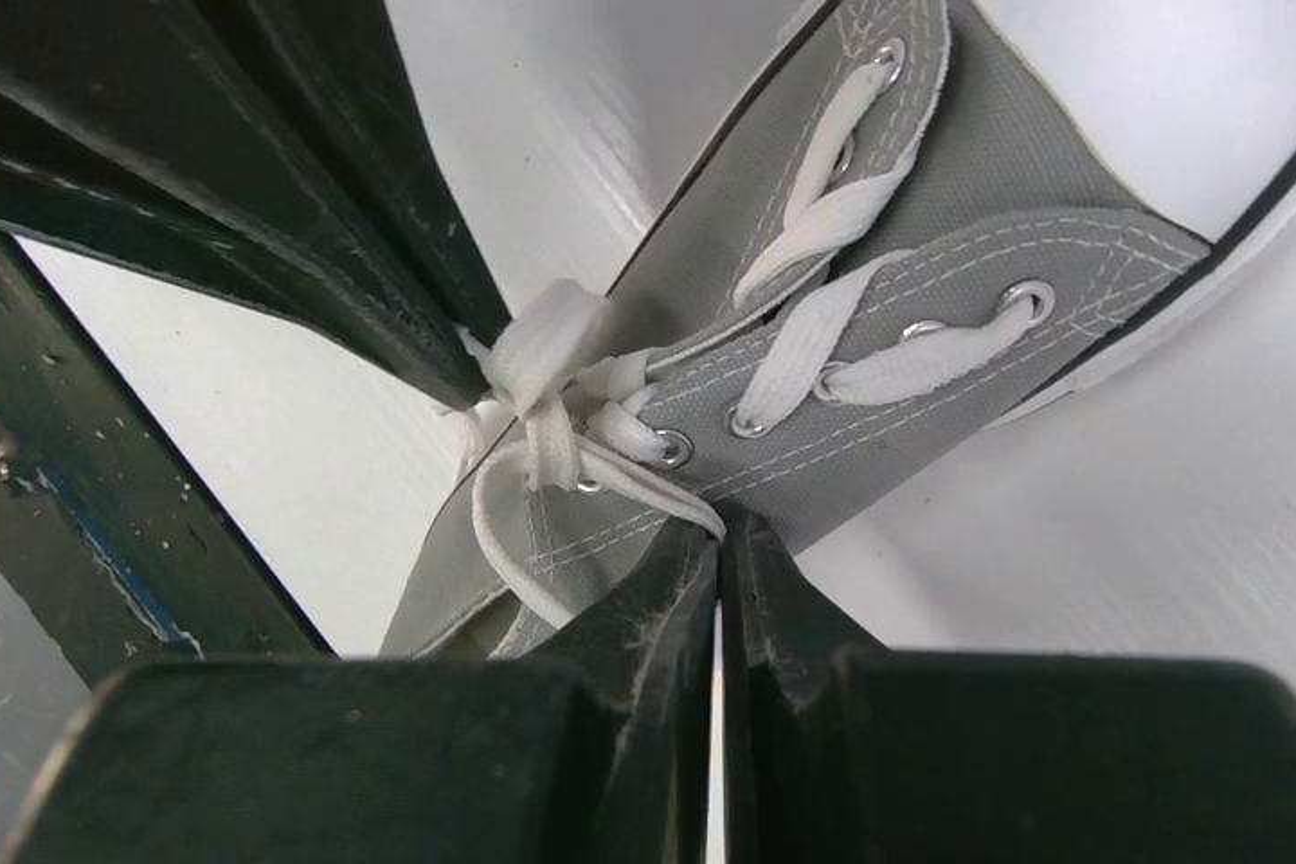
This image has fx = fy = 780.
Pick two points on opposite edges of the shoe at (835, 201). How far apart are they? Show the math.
True span: about 7.5 cm
Endpoints: (764, 75), (968, 435)
Span in the image = sqrt((968 - 764)^2 + (435 - 75)^2) = 414 px
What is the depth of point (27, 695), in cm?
35.2
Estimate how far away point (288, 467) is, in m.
0.26
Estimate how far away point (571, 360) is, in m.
0.13
